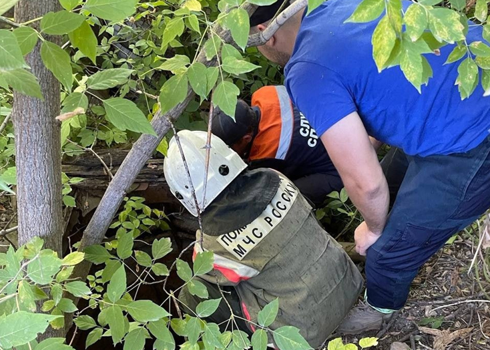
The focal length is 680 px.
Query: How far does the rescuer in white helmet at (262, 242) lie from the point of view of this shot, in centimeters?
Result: 228.3 cm.
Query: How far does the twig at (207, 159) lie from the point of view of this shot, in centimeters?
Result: 170.2 cm.
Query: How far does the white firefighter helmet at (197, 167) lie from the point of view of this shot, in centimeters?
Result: 224.8 cm.
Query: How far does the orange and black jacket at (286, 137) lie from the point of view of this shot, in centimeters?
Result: 291.7 cm.
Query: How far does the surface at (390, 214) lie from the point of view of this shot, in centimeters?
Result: 219.4 cm.
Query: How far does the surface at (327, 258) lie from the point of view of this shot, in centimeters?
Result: 236.7 cm.
